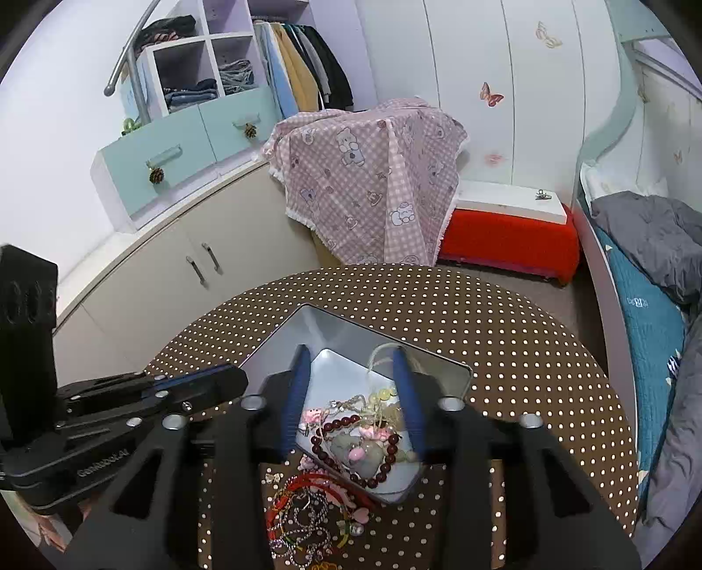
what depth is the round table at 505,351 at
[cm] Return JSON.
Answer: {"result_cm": 21.2}
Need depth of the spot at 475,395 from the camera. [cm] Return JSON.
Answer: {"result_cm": 19.1}
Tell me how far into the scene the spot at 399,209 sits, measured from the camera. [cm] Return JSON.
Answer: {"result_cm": 77.2}
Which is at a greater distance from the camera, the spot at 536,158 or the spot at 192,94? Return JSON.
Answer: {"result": "spot at 536,158"}
